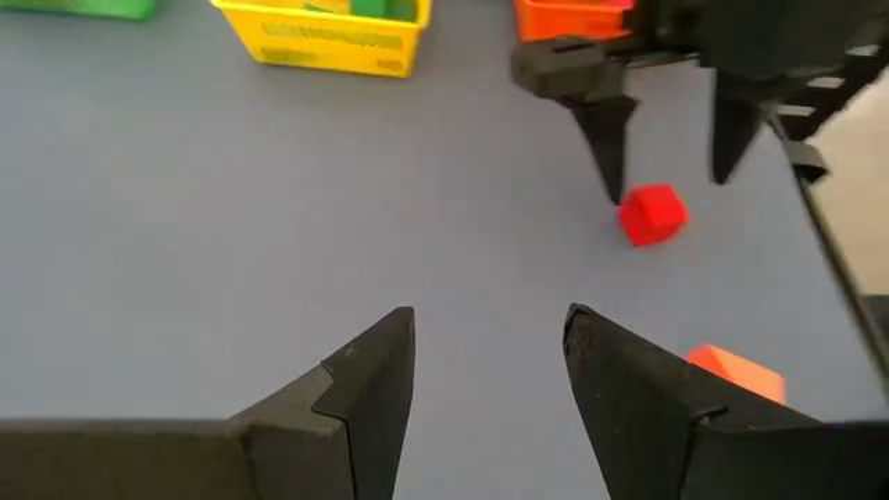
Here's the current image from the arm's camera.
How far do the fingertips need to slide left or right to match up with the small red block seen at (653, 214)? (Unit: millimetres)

Right 119 millimetres.

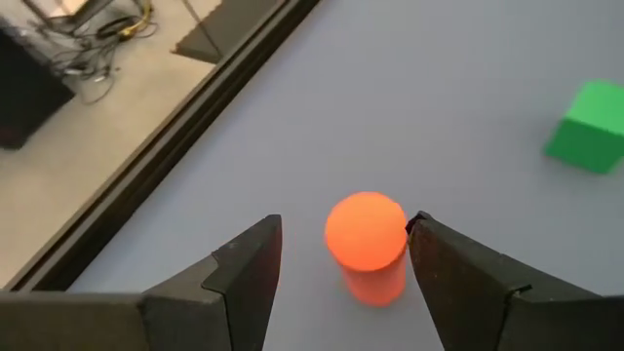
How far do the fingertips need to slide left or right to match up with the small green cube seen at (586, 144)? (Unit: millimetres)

Right 126 millimetres.

